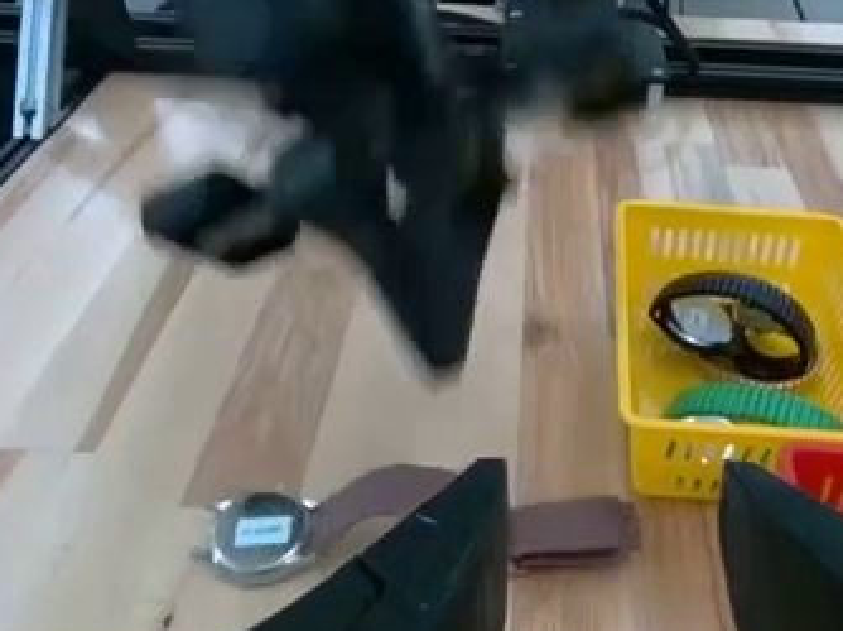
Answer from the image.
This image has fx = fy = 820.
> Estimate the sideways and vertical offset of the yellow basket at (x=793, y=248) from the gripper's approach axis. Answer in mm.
114 millimetres to the right and 38 millimetres down.
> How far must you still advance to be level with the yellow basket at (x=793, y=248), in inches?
11.9 inches.
